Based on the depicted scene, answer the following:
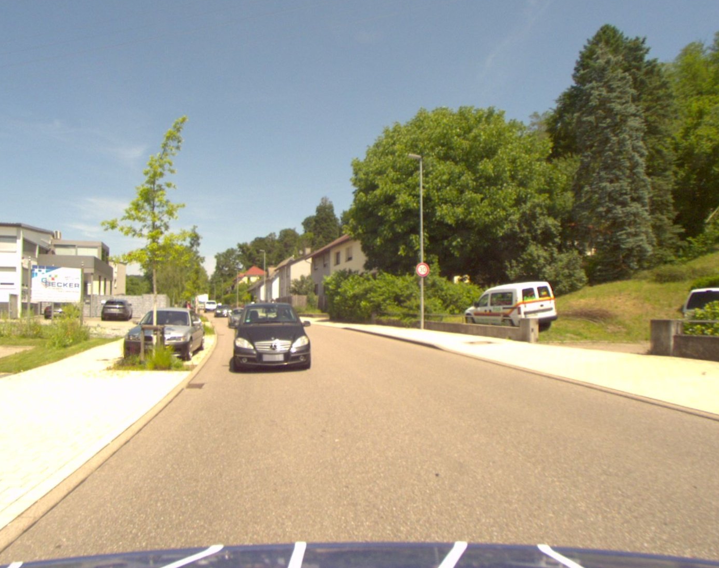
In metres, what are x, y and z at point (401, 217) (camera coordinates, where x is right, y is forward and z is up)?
(2.24, 29.37, 3.93)

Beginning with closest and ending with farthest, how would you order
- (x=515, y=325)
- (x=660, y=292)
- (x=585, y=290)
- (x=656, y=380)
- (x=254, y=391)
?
(x=254, y=391)
(x=656, y=380)
(x=515, y=325)
(x=660, y=292)
(x=585, y=290)

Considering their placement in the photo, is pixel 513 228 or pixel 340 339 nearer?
pixel 340 339

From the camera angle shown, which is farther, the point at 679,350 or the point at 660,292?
the point at 660,292

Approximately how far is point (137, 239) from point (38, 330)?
7971 millimetres

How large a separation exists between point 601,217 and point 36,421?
2716cm

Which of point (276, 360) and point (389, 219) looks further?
point (389, 219)

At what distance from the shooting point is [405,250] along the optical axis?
29.6 m

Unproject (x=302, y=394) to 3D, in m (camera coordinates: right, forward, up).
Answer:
(-1.10, 8.45, -2.01)

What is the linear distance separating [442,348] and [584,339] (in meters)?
5.43

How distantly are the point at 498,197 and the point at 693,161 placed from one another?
435 inches

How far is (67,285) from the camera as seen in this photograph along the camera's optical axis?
1932 cm

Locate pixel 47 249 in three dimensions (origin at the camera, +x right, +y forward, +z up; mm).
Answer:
(-26496, 37149, 2944)

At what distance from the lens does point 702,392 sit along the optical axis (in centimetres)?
830

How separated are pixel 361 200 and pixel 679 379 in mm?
27024

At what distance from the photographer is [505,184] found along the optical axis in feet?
95.0

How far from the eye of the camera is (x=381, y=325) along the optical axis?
27.2 m

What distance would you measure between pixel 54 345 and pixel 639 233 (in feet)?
88.2

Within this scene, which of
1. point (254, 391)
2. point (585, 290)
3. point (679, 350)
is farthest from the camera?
point (585, 290)

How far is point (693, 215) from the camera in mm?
29504

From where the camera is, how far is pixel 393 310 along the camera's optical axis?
86.2ft

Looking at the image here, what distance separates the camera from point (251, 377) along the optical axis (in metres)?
10.3

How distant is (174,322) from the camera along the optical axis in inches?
578
